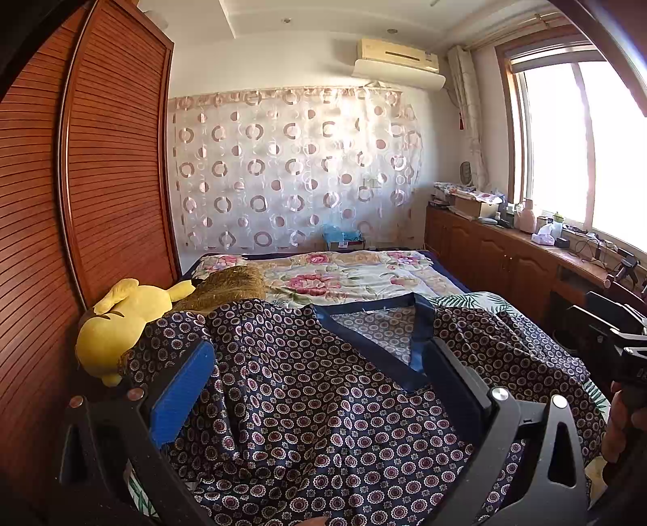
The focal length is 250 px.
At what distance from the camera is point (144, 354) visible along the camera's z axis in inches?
9.20

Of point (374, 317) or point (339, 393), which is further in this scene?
point (374, 317)

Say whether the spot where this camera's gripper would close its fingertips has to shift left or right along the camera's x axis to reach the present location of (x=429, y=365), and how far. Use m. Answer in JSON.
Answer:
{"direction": "right", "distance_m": 0.048}

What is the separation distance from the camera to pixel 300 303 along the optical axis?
0.98 m

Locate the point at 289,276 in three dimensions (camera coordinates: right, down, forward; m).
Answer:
(-0.136, 0.022, 1.237)

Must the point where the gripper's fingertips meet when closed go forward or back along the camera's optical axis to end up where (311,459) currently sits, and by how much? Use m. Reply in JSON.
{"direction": "forward", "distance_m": 0.050}

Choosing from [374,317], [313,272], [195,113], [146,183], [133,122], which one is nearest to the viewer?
[374,317]

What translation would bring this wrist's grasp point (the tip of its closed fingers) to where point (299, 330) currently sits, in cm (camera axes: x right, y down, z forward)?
(-2.7, 5.5, 24.5)

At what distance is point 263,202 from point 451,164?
5.765ft

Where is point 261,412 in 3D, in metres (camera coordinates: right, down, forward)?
(-0.059, 0.148, 0.231)

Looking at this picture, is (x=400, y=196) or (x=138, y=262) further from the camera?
(x=400, y=196)

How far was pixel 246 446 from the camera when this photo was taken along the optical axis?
0.609 ft

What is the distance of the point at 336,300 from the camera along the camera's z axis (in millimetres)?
1002

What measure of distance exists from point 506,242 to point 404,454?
1.51 m

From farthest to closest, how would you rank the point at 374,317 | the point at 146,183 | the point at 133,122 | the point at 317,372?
the point at 146,183 > the point at 133,122 > the point at 374,317 > the point at 317,372

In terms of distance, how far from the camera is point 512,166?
1318 mm

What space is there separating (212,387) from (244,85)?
2.14 metres

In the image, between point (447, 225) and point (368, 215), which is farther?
point (368, 215)

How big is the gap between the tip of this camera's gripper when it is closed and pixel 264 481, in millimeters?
160

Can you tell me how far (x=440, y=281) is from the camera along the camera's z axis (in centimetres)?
115.1

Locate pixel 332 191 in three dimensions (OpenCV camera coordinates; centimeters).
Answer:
(12.2, -65.3, 196.7)

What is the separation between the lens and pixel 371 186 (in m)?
1.96

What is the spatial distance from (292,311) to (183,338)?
0.19m

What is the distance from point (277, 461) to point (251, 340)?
0.516ft

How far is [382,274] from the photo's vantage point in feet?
4.11

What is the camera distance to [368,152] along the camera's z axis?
1852 millimetres

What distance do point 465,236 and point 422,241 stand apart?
1.942ft
